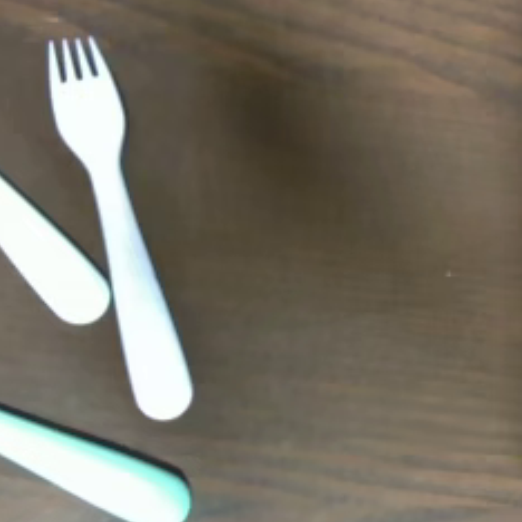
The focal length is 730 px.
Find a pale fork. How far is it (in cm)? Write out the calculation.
Position in the image: (88, 108)
Edge pixels: (68, 42), (175, 415)
Size in pixels = √((175 - 68)² + (415 - 42)²) = 388 px
Actual size ≈ 15.7 cm
Distance from the camera = focal length · actual size / size in pixels = 730 · 15.7 / 388 = 29.5 cm
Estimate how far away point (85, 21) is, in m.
0.294
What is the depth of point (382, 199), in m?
0.310
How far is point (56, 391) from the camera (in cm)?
27.3
